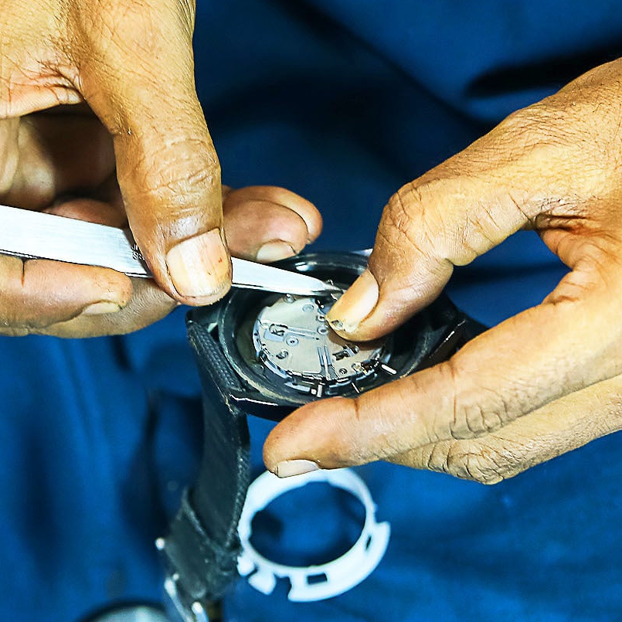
Operator: Checking: how far is the wristwatch located at (273, 385) from my camera right now? Reply in plain English.
Robot: The distance from the camera to the wristwatch located at (273, 385) is 0.306 m.
Operator: how far away is the white plastic ring located at (314, 572) from the camera in this shot
Reply in plain English.
Robot: The white plastic ring located at (314, 572) lies at roughly 0.347 m from the camera.
Operator: camera to point (115, 371) distance pls
Reply in plain English.
Robot: The camera is separated from point (115, 371) by 0.386 m.
Operator: I need to know which of point (125, 541) and point (570, 196) is farther from the camera. Reply in plain English.
Robot: Of point (125, 541) and point (570, 196), the one farther from the camera is point (125, 541).
Operator: Give me the depth of point (544, 489). Reply in plain English.
Robot: In camera coordinates, point (544, 489) has a depth of 0.360 m.
